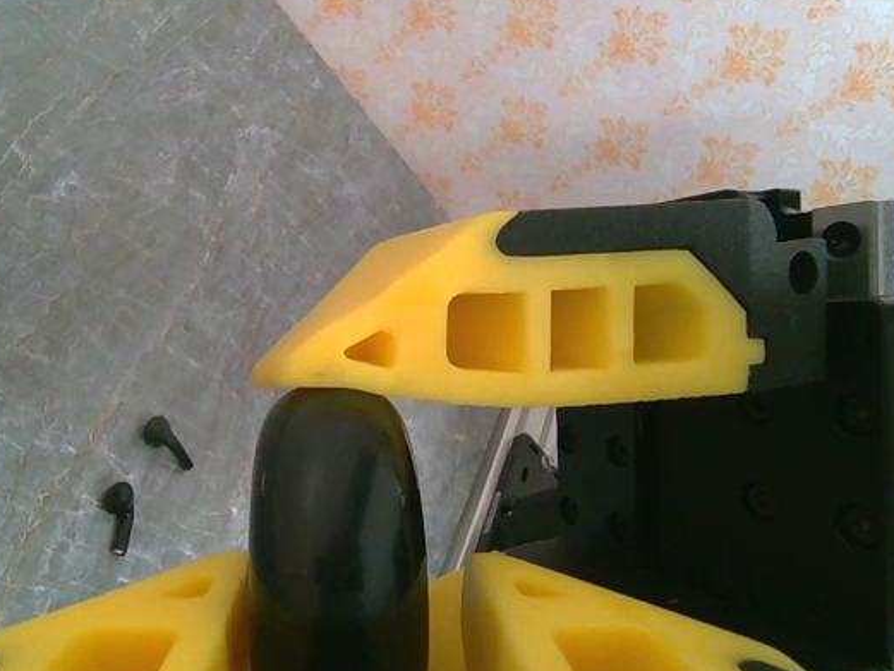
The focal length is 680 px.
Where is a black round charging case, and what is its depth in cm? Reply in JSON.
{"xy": [337, 574], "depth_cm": 6.9}
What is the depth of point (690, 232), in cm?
8.7
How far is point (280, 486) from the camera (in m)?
0.074
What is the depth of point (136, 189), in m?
0.411
